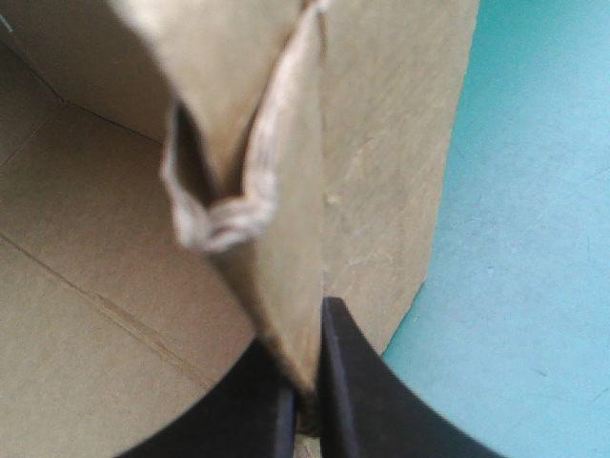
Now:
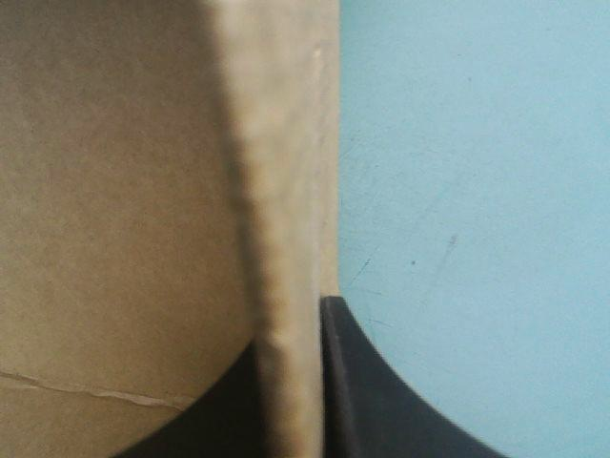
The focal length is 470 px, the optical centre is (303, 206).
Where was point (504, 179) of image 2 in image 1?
out of view
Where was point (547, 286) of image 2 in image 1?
out of view
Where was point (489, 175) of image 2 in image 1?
out of view
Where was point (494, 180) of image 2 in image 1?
out of view
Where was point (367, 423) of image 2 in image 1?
on the gripper
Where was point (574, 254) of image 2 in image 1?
out of view
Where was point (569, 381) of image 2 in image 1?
out of view
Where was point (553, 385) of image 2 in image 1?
out of view
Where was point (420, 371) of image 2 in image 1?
out of view
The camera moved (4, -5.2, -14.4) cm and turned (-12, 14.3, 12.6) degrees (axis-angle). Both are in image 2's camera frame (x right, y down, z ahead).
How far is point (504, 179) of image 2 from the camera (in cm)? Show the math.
Same point in image 1: out of view, so can't triangulate
Estimated depth ≈ 39.3 cm
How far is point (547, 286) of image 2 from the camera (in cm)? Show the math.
Same point in image 1: out of view, so can't triangulate
Estimated depth ≈ 37.2 cm
